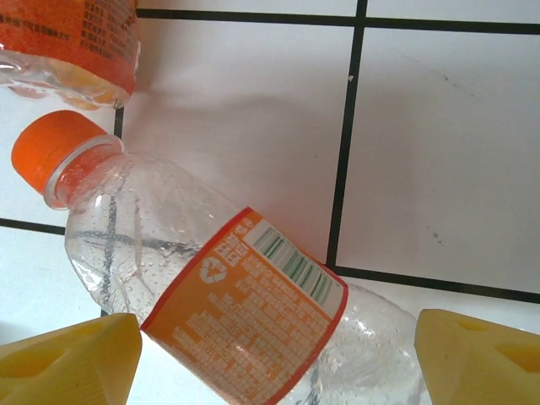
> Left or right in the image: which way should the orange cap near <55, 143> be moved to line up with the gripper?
Right
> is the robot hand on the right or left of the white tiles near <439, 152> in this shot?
Left
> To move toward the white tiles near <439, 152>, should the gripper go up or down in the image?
Up
